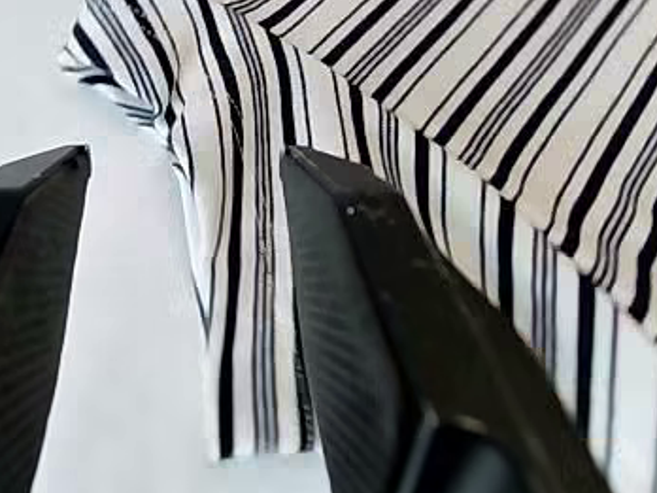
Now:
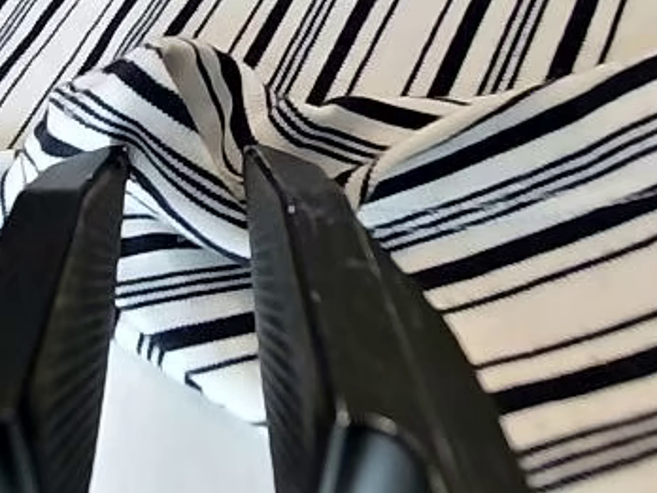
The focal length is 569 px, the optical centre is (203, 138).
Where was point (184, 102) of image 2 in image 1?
moved
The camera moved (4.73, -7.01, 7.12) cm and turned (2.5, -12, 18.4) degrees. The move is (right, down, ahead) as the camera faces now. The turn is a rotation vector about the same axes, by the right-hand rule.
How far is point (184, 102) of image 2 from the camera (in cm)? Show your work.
Match in image 1: it moved, so can't triangulate
Depth by eye ≈ 11.1 cm
